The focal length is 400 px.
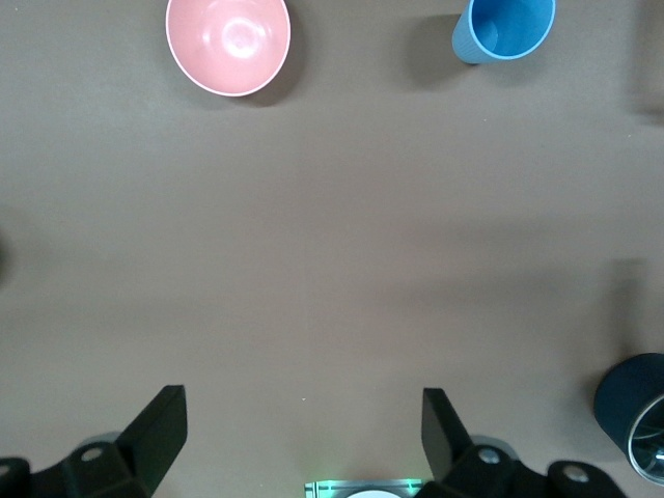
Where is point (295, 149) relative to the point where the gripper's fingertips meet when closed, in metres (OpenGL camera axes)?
(-0.041, 0.191, -0.359)

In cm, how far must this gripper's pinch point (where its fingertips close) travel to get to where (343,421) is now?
51.4

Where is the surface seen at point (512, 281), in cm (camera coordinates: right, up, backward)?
(25.2, -4.4, -56.9)

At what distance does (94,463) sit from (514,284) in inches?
22.32

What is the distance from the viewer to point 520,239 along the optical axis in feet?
1.81

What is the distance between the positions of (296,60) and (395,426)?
552 millimetres

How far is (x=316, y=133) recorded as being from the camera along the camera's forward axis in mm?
517

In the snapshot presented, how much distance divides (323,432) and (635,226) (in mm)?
547

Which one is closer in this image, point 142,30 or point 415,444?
point 142,30

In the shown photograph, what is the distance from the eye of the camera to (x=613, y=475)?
65.8cm

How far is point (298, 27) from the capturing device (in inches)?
19.09

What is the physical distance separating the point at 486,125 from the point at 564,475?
492 millimetres

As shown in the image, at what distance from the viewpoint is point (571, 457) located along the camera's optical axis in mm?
649

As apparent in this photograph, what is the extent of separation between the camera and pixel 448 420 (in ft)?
0.40

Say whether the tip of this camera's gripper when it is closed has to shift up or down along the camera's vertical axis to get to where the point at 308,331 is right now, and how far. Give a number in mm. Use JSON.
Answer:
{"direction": "down", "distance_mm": 59}

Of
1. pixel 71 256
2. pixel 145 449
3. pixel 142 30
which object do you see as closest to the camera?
pixel 145 449

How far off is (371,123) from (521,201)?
22.7 cm

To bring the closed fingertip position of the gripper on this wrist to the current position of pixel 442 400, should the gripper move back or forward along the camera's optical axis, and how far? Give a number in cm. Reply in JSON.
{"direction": "back", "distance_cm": 3.0}

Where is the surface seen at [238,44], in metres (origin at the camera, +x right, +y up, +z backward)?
(-0.117, 0.250, -0.482)

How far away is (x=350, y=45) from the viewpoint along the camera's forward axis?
0.49 metres

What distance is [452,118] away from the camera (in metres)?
0.51

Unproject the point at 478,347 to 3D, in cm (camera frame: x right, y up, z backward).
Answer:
(21.5, -14.4, -59.7)

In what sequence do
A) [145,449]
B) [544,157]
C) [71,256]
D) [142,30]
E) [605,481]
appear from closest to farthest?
[605,481], [145,449], [142,30], [544,157], [71,256]

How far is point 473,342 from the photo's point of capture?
23.41 inches

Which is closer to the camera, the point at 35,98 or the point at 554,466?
the point at 554,466

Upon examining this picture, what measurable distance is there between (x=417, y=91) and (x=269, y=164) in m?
0.21
